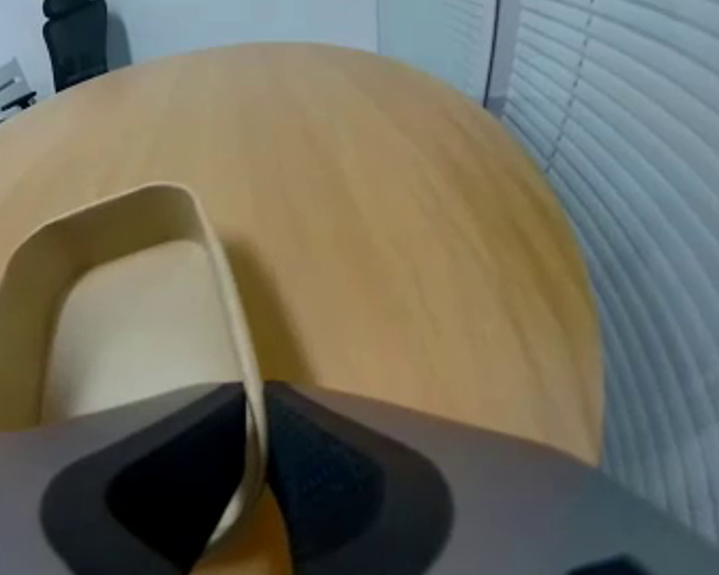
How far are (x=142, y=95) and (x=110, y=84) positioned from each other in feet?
0.626

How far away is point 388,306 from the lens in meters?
0.176

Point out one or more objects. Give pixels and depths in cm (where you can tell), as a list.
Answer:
- container (116,323)
- black chair (73,24): 87.7 cm

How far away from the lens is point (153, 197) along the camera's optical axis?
13.3cm

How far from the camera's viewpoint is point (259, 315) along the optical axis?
0.167 meters

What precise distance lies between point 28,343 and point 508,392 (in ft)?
0.760

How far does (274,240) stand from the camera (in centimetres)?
19.8

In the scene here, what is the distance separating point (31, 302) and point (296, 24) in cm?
176.4

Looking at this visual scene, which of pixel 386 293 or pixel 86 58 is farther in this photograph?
pixel 86 58

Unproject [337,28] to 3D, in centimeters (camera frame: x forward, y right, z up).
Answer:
(131.9, -2.6, 127.3)

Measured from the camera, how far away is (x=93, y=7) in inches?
33.78

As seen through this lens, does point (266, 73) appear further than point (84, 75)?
No

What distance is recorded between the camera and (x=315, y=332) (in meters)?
0.164

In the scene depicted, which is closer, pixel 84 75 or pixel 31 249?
pixel 31 249

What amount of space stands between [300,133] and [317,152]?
0.137 ft

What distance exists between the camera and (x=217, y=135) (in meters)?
0.278

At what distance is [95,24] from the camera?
3.010ft

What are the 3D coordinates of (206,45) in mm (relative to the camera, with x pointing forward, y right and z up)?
(1274, -741, 1292)
